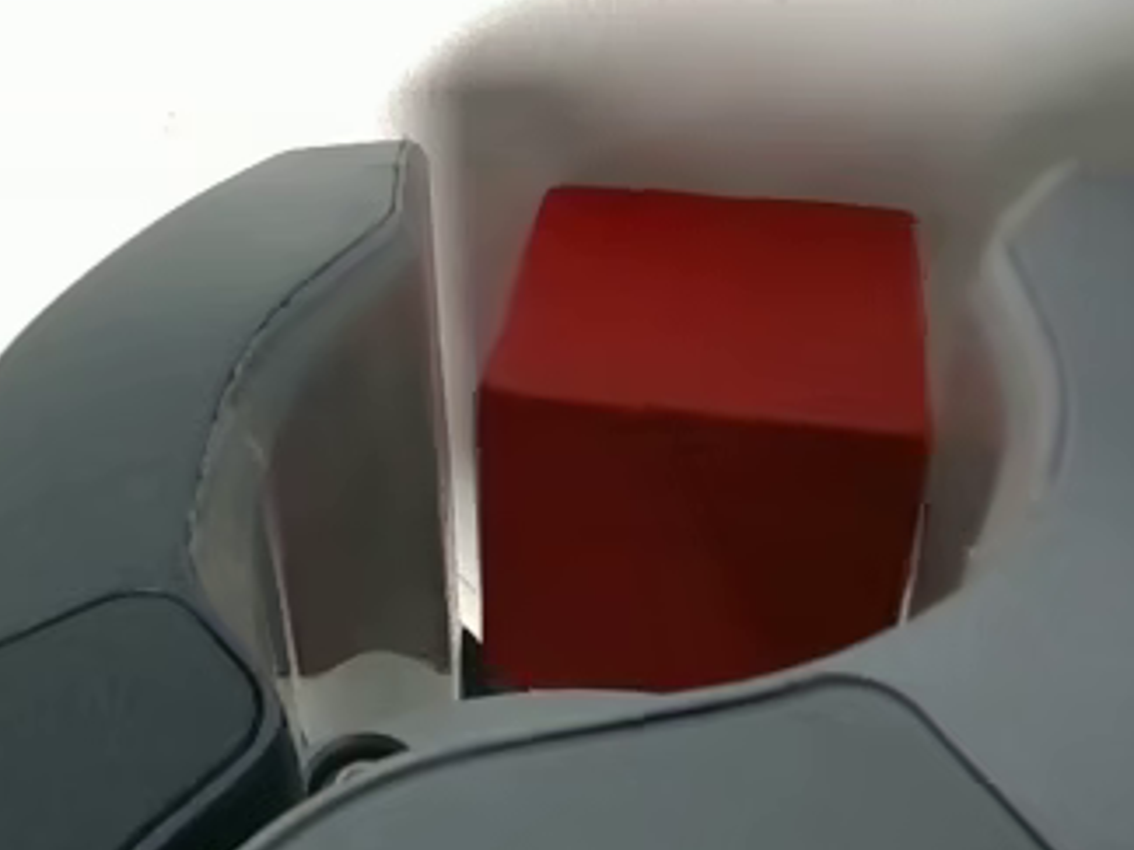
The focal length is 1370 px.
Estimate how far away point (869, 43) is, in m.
0.140
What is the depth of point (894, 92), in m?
0.142
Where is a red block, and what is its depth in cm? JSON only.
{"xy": [701, 494], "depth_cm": 12.0}
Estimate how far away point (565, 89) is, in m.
0.151
